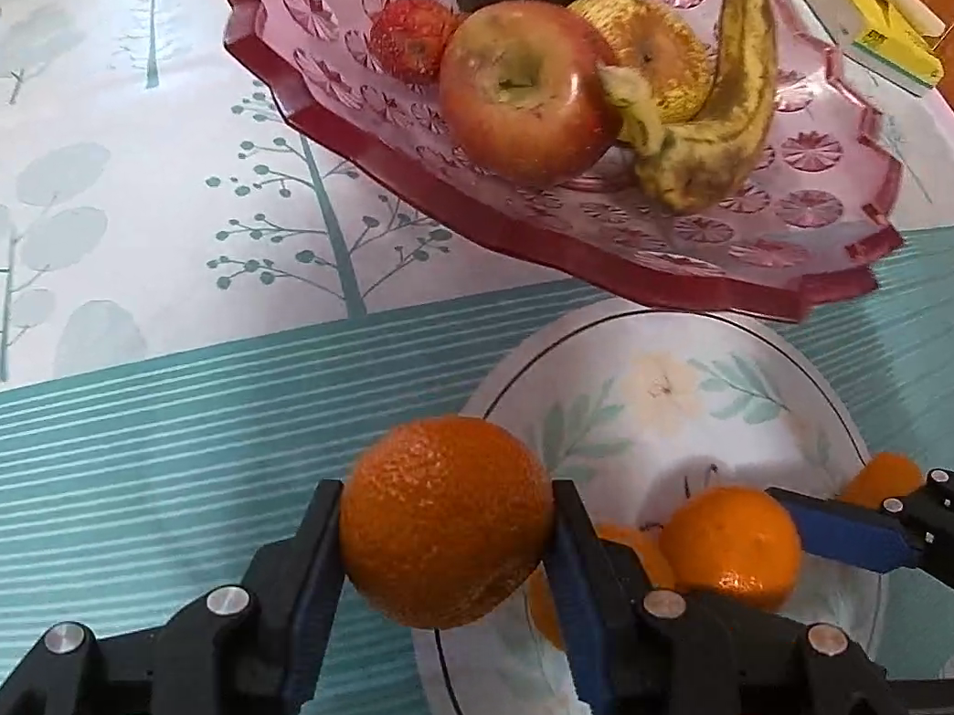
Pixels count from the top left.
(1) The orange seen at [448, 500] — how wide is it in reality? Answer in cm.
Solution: 4.1 centimeters
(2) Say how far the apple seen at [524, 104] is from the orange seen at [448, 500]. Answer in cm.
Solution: 12.2 centimeters
